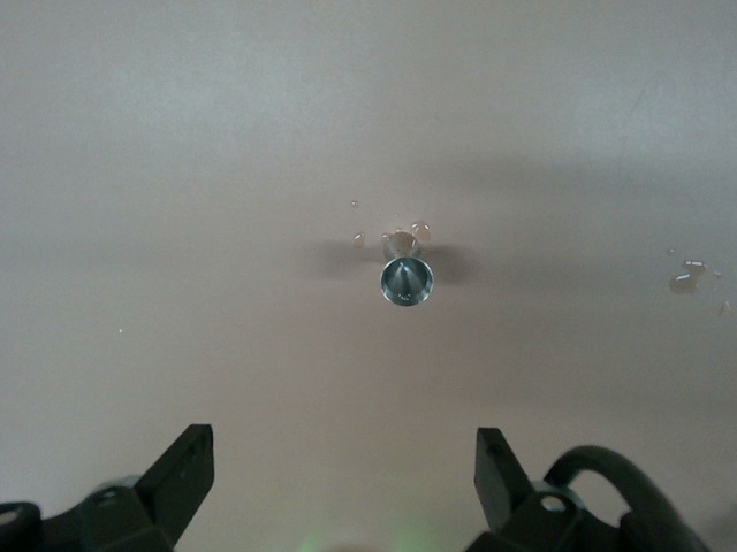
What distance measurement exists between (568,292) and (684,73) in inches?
9.93

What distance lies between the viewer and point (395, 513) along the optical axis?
638 mm

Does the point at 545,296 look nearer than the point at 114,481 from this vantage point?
Yes

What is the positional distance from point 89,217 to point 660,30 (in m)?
0.641

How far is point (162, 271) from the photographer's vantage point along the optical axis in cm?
53.2

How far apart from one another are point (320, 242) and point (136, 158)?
0.222 m

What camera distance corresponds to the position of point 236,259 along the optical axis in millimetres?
524

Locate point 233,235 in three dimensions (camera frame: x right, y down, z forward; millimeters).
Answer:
(-160, -53, 514)

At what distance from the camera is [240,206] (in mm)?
504

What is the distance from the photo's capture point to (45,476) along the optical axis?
63.5cm

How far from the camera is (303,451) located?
1.996 feet

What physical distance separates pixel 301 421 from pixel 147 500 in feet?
1.631

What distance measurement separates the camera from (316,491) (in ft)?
2.067

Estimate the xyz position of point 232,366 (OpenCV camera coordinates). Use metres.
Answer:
(-0.179, 0.109, 0.569)

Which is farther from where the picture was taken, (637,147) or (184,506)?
(637,147)

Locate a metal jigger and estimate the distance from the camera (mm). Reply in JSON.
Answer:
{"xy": [407, 281], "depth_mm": 413}

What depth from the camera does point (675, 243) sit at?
0.503 meters
